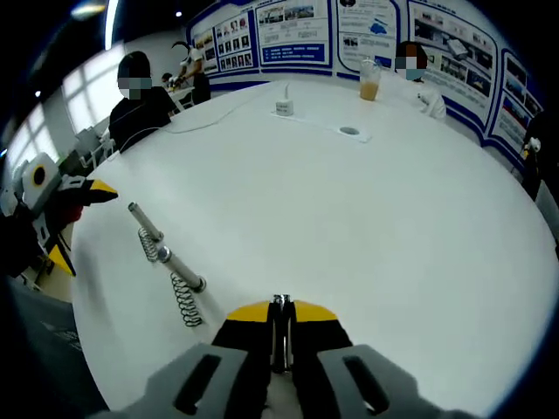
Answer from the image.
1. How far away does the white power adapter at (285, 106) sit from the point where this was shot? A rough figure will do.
38 cm
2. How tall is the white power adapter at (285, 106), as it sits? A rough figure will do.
4 cm
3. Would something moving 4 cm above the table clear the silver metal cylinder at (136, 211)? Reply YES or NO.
NO
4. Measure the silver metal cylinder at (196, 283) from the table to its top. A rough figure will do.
6 cm
